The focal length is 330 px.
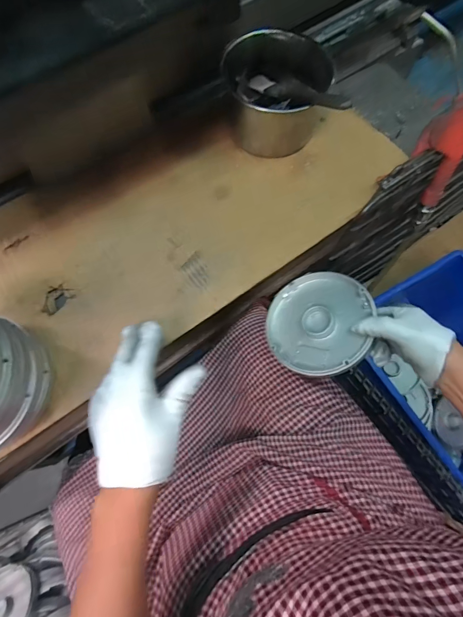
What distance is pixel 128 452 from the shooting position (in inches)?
11.89

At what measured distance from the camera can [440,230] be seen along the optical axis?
50.30 inches

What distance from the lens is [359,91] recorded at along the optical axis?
554mm

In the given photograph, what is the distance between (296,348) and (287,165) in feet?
0.882

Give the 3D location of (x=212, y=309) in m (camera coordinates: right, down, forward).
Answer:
(-0.023, 0.002, 0.416)

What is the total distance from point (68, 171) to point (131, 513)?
1.381 feet

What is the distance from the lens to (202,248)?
44.3cm

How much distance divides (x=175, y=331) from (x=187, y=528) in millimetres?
257

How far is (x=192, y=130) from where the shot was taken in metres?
0.511

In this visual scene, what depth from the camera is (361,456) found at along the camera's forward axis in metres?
0.422

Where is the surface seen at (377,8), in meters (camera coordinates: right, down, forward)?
(0.262, -0.541, 0.601)

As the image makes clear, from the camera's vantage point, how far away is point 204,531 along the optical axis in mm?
402

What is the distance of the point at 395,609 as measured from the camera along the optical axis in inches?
6.46

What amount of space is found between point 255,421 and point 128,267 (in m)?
0.282

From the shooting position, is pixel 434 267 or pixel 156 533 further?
pixel 434 267

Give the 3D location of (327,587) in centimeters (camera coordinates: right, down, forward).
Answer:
(5.5, 15.8, 18.9)

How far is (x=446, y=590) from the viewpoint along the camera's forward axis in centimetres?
18.1

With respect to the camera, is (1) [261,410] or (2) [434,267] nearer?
(1) [261,410]

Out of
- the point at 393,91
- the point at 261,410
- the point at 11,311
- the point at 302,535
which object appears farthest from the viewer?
the point at 393,91

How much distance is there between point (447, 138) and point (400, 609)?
1.462ft

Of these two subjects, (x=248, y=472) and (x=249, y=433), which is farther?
(x=249, y=433)

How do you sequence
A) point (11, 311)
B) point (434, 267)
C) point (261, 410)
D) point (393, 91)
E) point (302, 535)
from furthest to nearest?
point (434, 267) > point (393, 91) > point (261, 410) > point (11, 311) > point (302, 535)

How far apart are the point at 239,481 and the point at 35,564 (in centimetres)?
55.7
